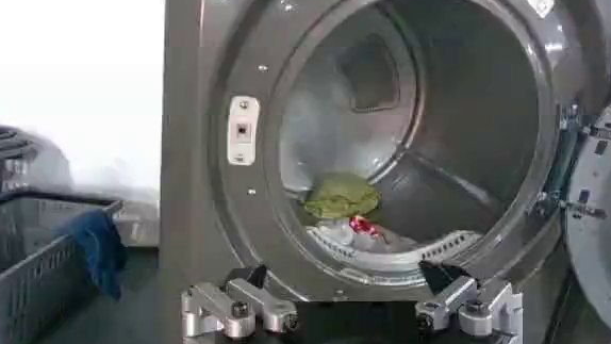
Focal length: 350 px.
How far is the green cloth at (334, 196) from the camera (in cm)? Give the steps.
Real size ≈ 2.6 cm
Edge pixels: (310, 196), (379, 196)
Size in pixels = 379 - 310 = 69 px
Distance = focal length * real size / size in pixels = 350 * 2.6 / 69 = 13.2 cm
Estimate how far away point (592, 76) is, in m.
0.07
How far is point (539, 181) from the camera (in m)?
0.07
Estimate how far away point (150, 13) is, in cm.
12.1
